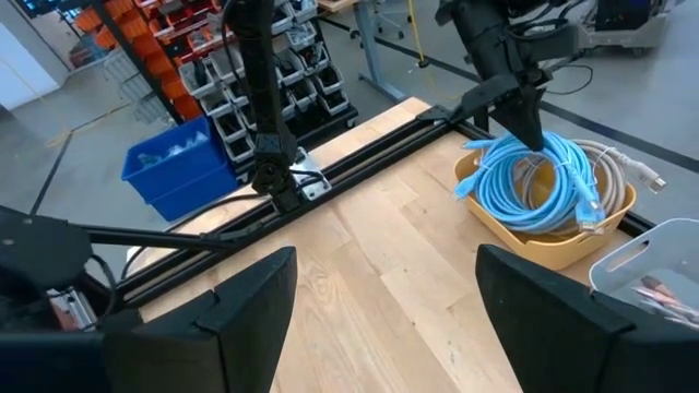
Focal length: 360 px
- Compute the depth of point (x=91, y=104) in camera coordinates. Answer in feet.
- 15.5 feet
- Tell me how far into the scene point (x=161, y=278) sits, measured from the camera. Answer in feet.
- 2.1 feet
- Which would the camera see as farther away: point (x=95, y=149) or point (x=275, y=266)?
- point (x=95, y=149)
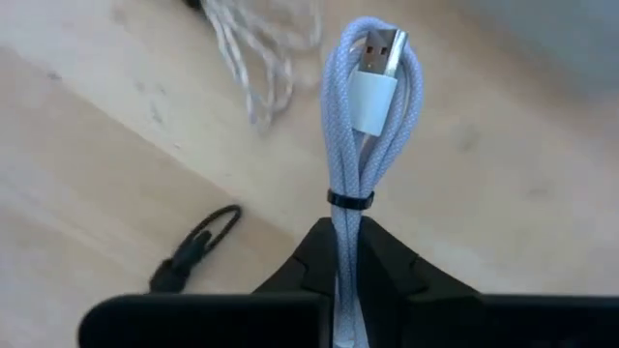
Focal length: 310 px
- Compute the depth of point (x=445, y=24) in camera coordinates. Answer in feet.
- 0.6 feet
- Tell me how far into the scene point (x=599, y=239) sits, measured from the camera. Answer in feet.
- 0.6 feet
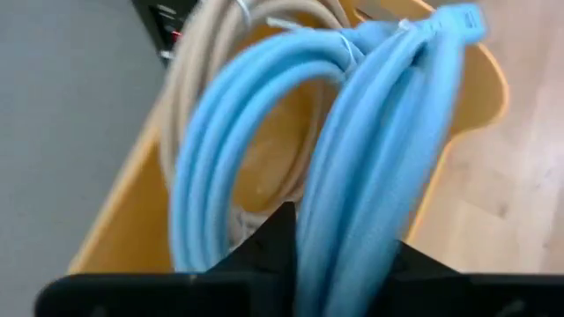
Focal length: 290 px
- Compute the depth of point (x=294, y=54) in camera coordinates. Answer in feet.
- 0.3 feet
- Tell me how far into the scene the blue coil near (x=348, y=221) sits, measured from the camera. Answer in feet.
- 0.2 feet
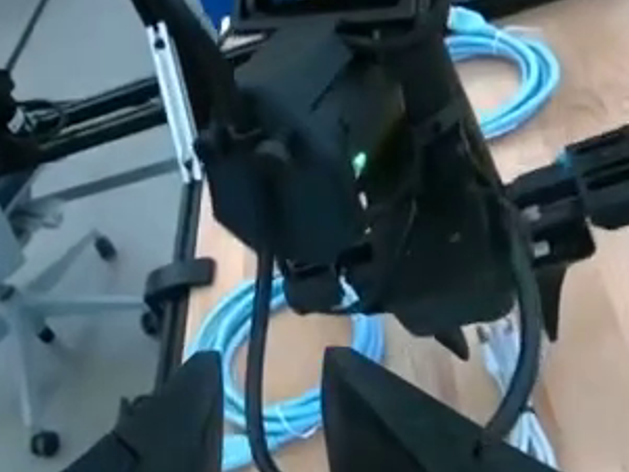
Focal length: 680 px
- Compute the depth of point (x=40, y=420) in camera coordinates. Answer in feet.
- 5.0 feet
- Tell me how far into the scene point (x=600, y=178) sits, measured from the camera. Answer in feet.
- 1.0 feet
